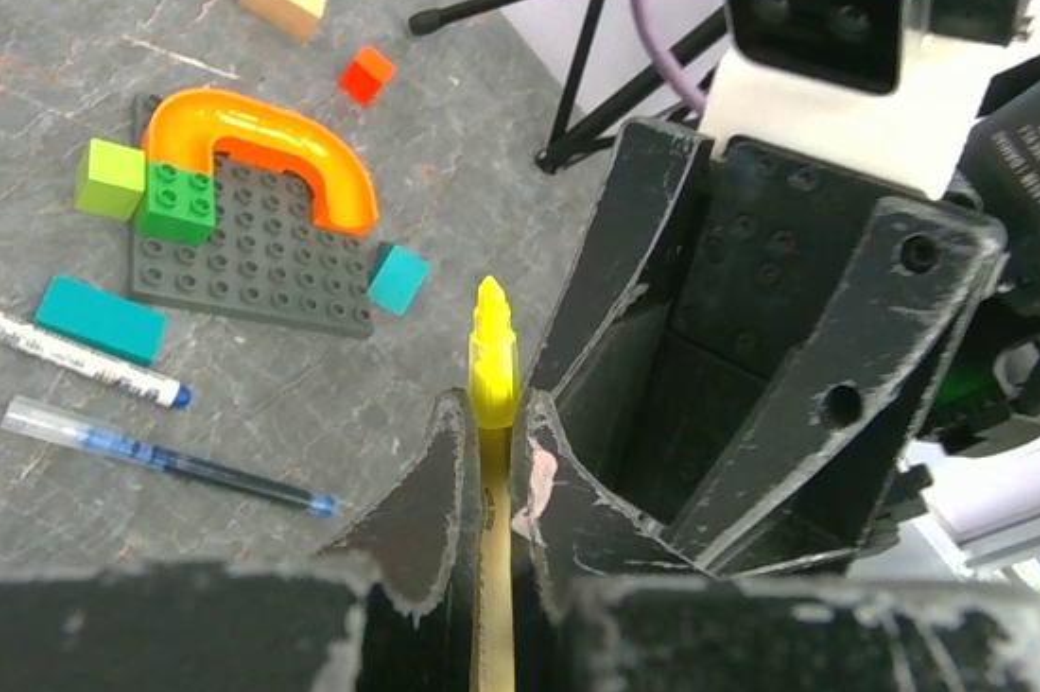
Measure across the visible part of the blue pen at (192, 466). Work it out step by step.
Real size ≈ 14.0 cm
Opposite edges: (7, 411), (335, 509)
Apparent size = √((335 − 7)² + (509 − 411)²) = 342 px
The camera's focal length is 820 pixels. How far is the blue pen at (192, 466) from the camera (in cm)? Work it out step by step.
Distance = focal length × real size / apparent size = 820 × 14.0 / 342 = 33.6 cm
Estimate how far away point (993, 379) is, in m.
0.268
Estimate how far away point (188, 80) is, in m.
0.469
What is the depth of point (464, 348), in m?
0.502
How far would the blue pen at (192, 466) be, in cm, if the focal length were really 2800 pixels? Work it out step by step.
Distance = focal length × real size / apparent size = 2800 × 14.0 / 342 = 114.6 cm
